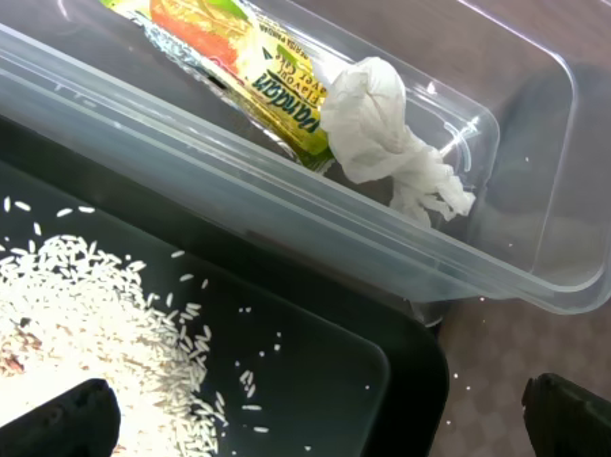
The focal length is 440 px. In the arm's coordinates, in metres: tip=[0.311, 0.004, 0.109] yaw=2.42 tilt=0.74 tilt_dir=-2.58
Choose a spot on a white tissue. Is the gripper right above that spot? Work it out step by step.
White tissue: pixel (376, 148)
Where the gripper would land: (251, 377)
Offset right in the image ≈ 0.045 m
Offset up in the image ≈ 0.098 m
Image right, in the arm's axes = (cos(yaw), sin(yaw)) = (cos(2.42), sin(2.42)) = (-0.751, 0.661)
Image up, in the arm's axes = (-sin(yaw), cos(yaw)) = (-0.661, -0.751)
Move = offset right · image right + offset up · image up = 0.045 · (-0.751, 0.661) + 0.098 · (-0.661, -0.751) = (-0.099, -0.044) m
Goal = tip + move = (0.311, 0.004) + (-0.099, -0.044) = (0.212, -0.040) m
Length of the move = √((-0.099)² + (-0.044)²) = 0.108 m
Lined up (within 0.02 m)? 0.108 ≥ 0.02, so no
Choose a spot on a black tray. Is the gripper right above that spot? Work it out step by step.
Black tray: pixel (356, 347)
Where the gripper would land: (251, 377)
Offset right in the image ≈ 0.050 m
Offset up in the image ≈ 0.014 m
Image right, in the arm's axes = (cos(yaw), sin(yaw)) = (cos(2.42), sin(2.42)) = (-0.751, 0.661)
Image up, in the arm's axes = (-sin(yaw), cos(yaw)) = (-0.661, -0.751)
Move = offset right · image right + offset up · image up = 0.050 · (-0.751, 0.661) + 0.014 · (-0.661, -0.751) = (-0.047, 0.023) m
Goal = tip + move = (0.311, 0.004) + (-0.047, 0.023) = (0.264, 0.027) m
Length of the move = √((-0.047)² + 0.023²) = 0.052 m
Lined up (within 0.02 m)? 0.052 ≥ 0.02, so no
